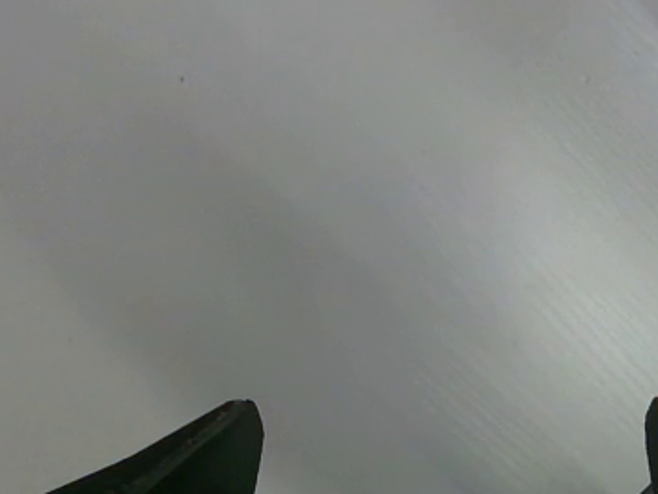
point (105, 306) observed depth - 373 millimetres
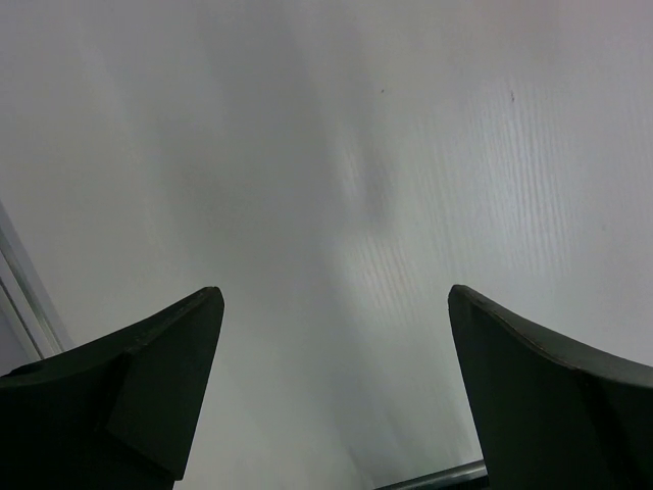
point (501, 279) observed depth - 288 millimetres
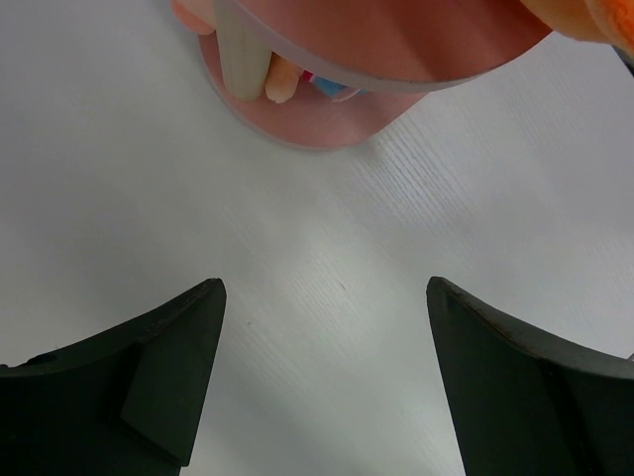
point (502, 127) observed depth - 357 millimetres
